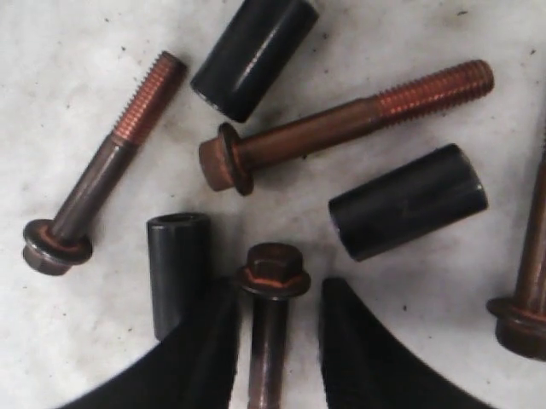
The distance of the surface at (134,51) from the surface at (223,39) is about 0.036 metres.
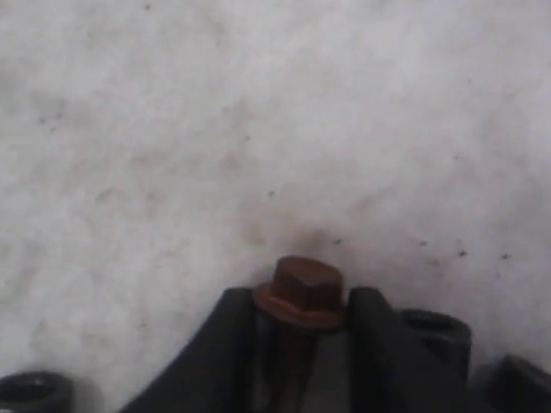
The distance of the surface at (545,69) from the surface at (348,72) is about 0.044 metres.
